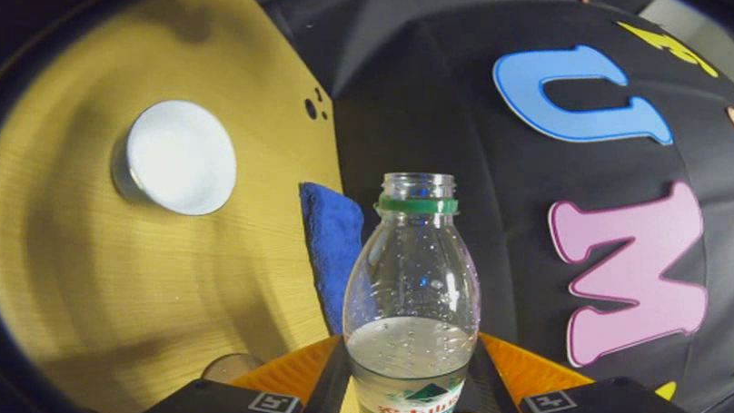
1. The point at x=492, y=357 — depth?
It's 10.2 cm away.
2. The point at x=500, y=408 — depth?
It's 6.8 cm away.
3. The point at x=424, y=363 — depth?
It's 10.0 cm away.
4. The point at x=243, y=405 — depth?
It's 6.4 cm away.
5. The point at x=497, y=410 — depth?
It's 6.9 cm away.
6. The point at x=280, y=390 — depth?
It's 8.2 cm away.
